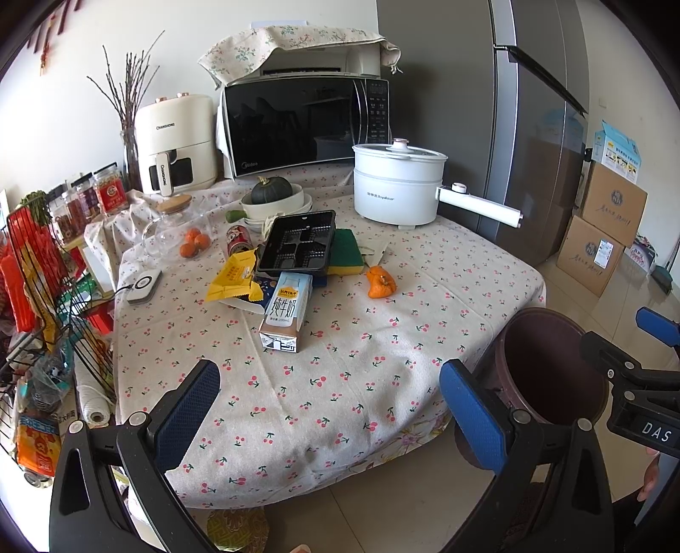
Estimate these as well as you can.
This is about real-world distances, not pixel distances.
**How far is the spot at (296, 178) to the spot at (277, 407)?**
60.0 cm

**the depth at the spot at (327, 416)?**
24.5 cm

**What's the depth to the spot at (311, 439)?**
22.8 cm

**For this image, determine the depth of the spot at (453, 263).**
46.3 cm

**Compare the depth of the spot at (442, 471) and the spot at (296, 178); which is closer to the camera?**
the spot at (442, 471)

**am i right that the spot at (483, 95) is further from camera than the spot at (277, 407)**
yep

